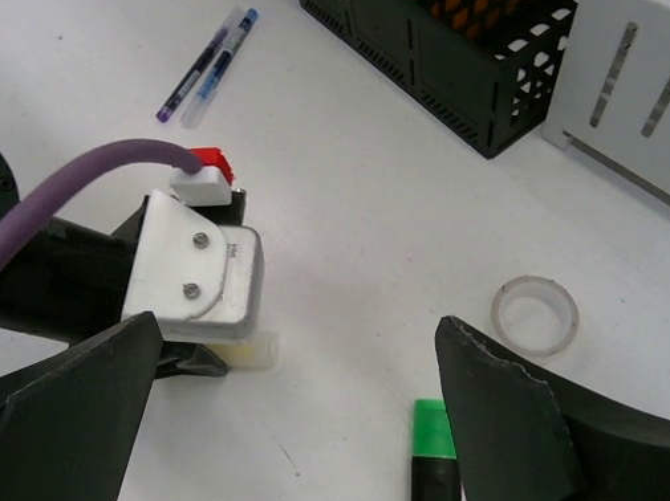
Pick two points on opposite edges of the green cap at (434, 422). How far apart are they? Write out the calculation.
Real size ≈ 3.2 cm
Opposite edges: (434, 399), (434, 456)
Size in pixels = 456 − 399 = 57 px
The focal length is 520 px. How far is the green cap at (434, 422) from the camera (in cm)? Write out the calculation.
Distance from the camera = focal length × real size / size in pixels = 520 × 3.2 / 57 = 29.2 cm
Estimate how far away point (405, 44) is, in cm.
37.2
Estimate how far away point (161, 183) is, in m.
0.43
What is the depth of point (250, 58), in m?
0.47
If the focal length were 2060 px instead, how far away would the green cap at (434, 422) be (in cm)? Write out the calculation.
Distance from the camera = focal length × real size / size in pixels = 2060 × 3.2 / 57 = 115.6 cm
